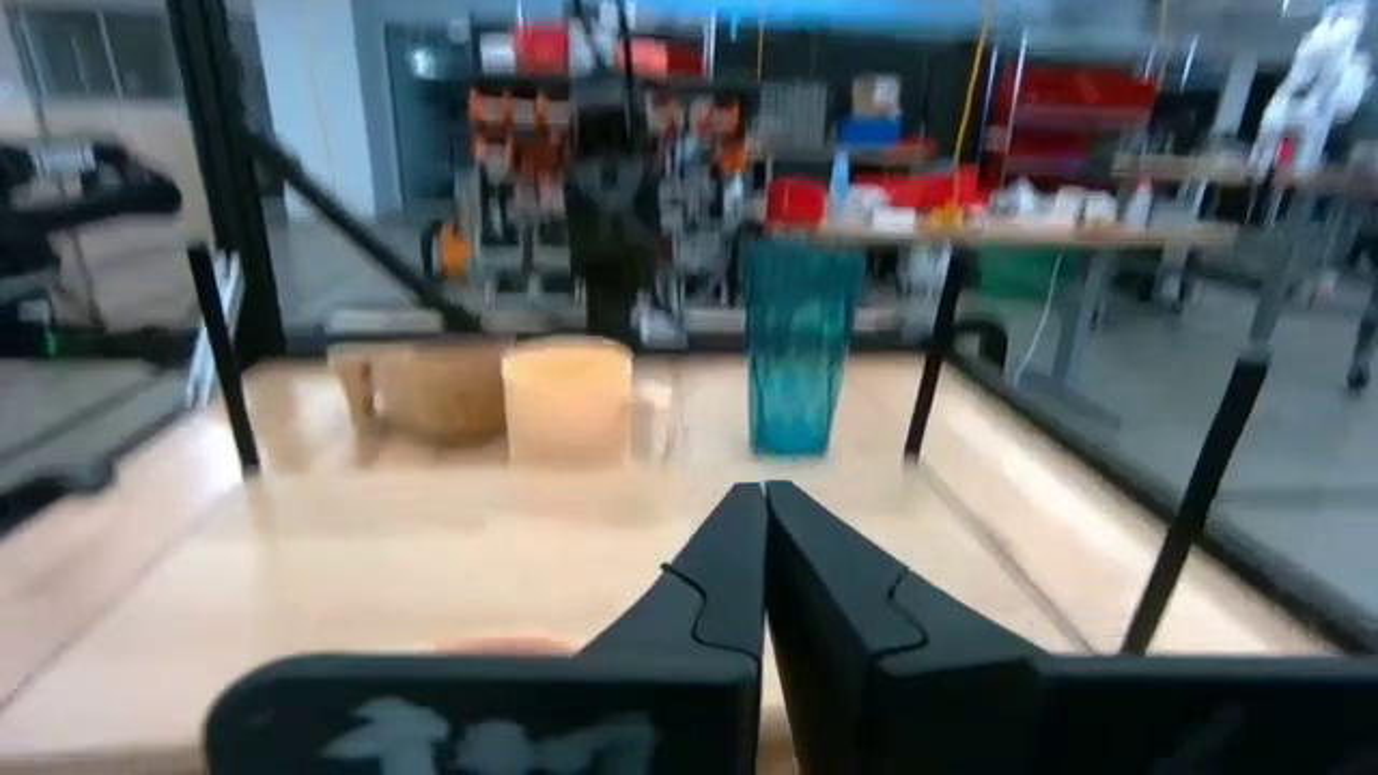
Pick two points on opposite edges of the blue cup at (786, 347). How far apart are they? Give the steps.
Real size: about 7.0 cm
Edges: (750, 347), (847, 347)
Apparent size = 847 - 750 = 97 px
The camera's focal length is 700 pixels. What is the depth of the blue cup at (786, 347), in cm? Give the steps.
Depth = focal length * real size / apparent size = 700 * 7.0 / 97 = 50.5 cm
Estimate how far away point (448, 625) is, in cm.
28.7
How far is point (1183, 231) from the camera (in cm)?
253.6
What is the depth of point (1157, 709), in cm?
3.5
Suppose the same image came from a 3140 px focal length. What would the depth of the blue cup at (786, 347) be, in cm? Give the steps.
Depth = focal length * real size / apparent size = 3140 * 7.0 / 97 = 226.6 cm
